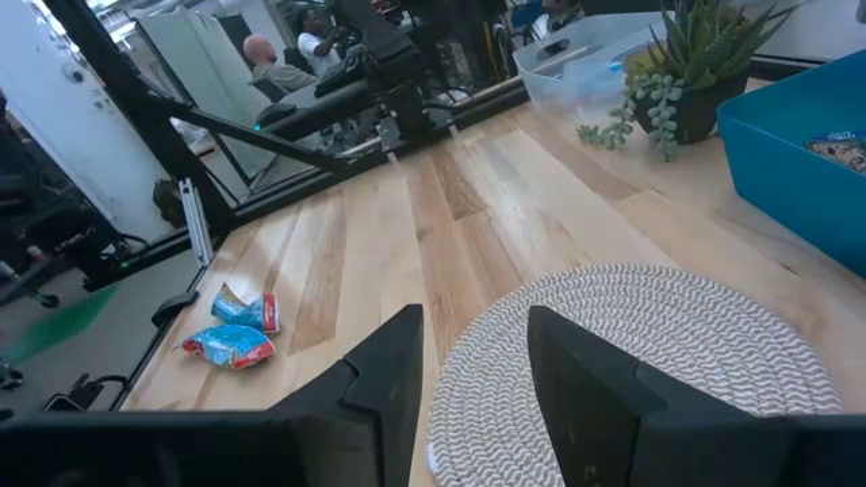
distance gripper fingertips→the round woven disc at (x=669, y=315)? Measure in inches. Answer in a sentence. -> The round woven disc at (x=669, y=315) is located 7.4 in from the end effector's fingertips.
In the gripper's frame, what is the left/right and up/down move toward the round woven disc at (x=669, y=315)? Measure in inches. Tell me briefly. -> It's 4.8 in right and 2.7 in down.
